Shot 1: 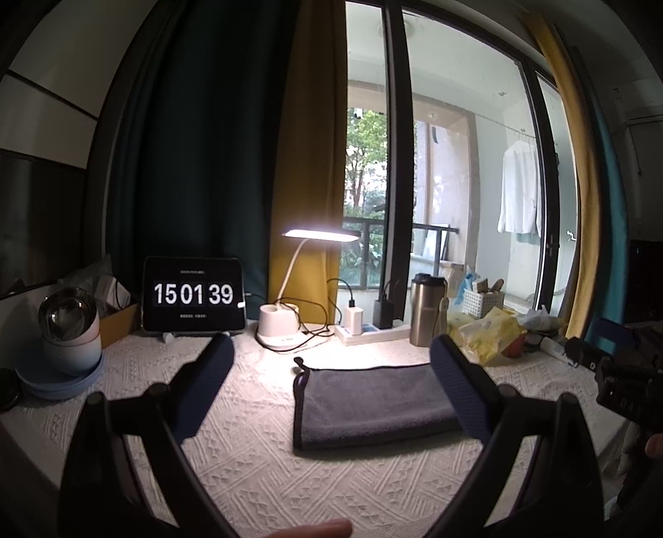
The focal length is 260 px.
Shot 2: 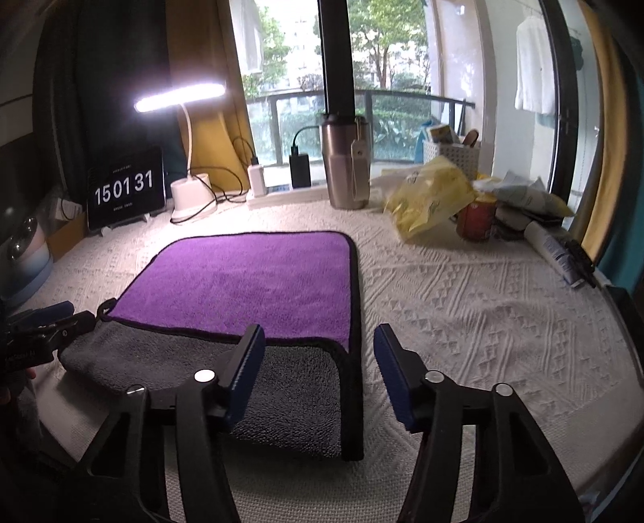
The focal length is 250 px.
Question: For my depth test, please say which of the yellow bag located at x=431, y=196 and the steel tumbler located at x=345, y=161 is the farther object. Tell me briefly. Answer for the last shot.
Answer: Looks like the steel tumbler.

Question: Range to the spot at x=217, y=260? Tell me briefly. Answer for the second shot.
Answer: Estimated at 30.4 cm.

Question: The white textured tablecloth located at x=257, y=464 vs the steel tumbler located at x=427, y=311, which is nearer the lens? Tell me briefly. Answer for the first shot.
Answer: The white textured tablecloth is the nearer one.

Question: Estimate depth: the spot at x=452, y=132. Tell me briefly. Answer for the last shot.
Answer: Roughly 38.4 cm from the viewpoint.

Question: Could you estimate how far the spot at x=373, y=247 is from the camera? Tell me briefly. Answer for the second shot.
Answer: The camera is 31.2 cm from the spot at x=373, y=247.

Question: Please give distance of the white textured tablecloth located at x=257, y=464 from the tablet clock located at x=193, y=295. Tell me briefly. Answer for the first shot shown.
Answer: Looks like 41.6 cm.

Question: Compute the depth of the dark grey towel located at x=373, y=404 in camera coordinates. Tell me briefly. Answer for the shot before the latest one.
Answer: Approximately 32.4 cm.

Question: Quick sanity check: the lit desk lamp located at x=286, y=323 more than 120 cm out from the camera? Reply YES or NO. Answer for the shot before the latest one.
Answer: NO

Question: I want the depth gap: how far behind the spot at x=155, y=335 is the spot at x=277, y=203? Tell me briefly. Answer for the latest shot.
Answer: The spot at x=277, y=203 is 28.2 cm farther back.

